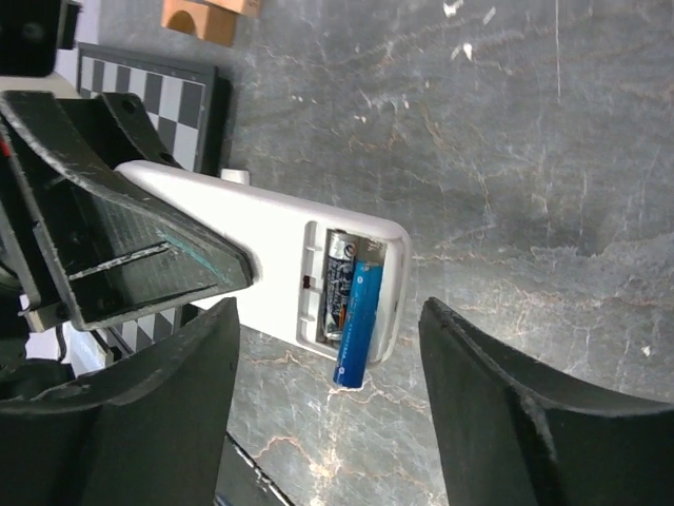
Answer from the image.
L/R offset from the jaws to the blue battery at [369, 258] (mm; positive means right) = +13
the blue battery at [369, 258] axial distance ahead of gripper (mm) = 12
